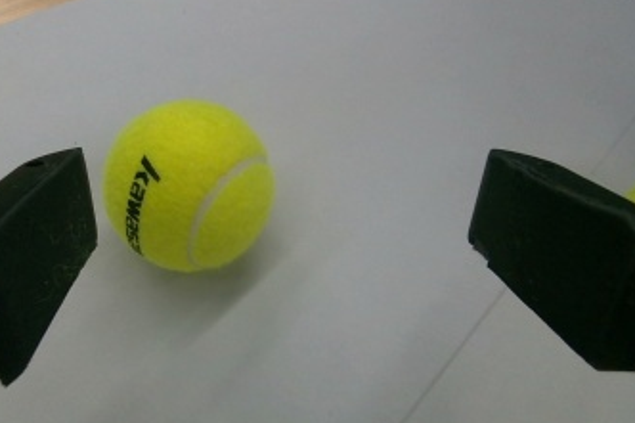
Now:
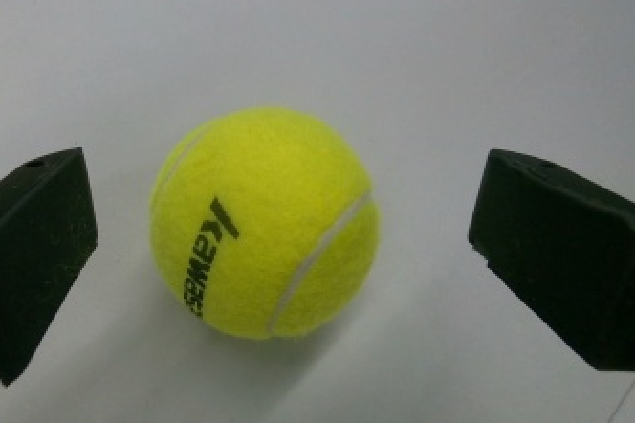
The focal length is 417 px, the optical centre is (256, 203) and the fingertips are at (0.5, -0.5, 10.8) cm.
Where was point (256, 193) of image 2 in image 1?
[171, 151]
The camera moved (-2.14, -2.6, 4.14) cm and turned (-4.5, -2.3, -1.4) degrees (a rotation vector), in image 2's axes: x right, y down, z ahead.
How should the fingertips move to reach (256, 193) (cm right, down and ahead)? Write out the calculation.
Same point in image 1: (171, 151)
Lens distortion: small
With the camera's turn undone = (171, 151) rotated by (4.5, 2.3, 1.4) degrees = (189, 116)
Parallax in y = 116 − 193 = -77 px
Pixels from centre = 116 − 203 = -87 px
Depth = (focal length × move down − pixels from centre × move ahead) ÷ parallax = (417 × (-2.6) − (-87) × 4.14) ÷ (-77) = (-1084.2 − (-360.18)) ÷ (-77) = -724.02 ÷ (-77) = 9.4 cm
Right of the camera = (x − centre x) × depth ÷ focal length = (256 − 256) × 9.4 ÷ 417 = 0.0 cm
Down from the camera = (y − centre y) × depth ÷ focal length = (193 − 203) × 9.4 ÷ 417 = -0.2 cm
Offset = (right, down, depth) − fingertips = (0.0, -0.2, 9.4) − (0.5, -0.5, 10.8) = (-0.5, 0.3, -1.4) cm
Between the fingers? yes
